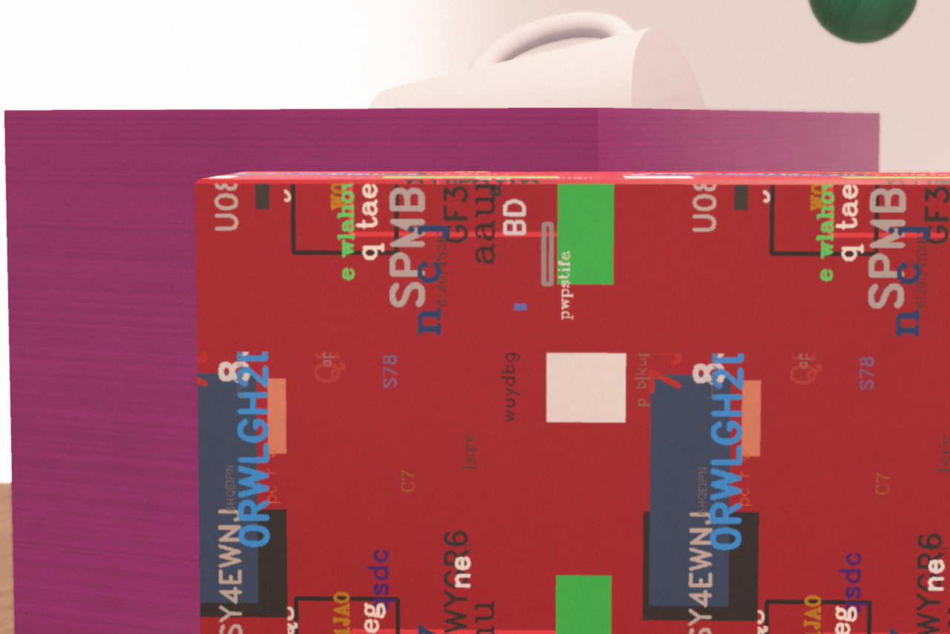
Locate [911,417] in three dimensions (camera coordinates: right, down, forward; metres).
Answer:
(0.077, 0.018, 0.368)

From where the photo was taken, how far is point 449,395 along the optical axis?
0.37m

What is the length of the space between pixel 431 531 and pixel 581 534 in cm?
2.7

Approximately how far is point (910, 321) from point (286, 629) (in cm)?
12.4

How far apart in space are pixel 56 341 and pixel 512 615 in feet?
1.01

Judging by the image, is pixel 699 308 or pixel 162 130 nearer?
pixel 699 308

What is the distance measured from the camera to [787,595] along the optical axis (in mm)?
371

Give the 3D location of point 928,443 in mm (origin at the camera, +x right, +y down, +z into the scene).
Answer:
(80, 22, 368)

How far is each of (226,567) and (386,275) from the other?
0.198 ft

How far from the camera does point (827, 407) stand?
1.207 ft

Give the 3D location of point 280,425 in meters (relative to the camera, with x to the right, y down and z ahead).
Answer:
(-0.035, 0.019, 0.371)

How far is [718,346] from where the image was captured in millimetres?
367

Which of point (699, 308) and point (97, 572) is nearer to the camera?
point (699, 308)

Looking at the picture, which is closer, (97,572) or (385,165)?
(385,165)

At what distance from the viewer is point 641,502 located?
0.37 meters

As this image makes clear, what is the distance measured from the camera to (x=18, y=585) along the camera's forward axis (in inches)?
25.99

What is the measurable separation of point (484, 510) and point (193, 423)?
270mm

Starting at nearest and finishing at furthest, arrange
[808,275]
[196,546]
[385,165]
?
[808,275] → [385,165] → [196,546]

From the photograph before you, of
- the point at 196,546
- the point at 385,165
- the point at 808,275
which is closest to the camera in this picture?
the point at 808,275

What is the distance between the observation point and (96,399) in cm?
64.1

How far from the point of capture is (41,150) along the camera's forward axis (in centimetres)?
64.2

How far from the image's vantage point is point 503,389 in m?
0.37

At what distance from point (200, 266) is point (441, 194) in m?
0.04
